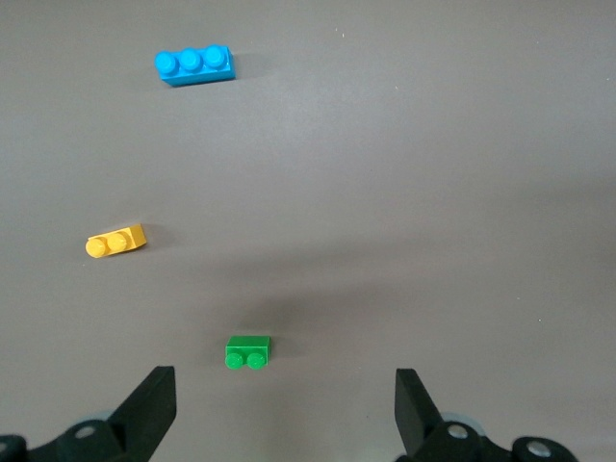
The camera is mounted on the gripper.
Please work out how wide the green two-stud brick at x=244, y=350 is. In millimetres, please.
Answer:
Probably around 65 millimetres.
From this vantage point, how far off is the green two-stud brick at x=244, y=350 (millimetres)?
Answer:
Somewhere near 556 millimetres.
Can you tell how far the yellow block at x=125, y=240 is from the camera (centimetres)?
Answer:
Its depth is about 52 centimetres.
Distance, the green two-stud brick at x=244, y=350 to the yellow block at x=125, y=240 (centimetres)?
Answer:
roughly 23 centimetres
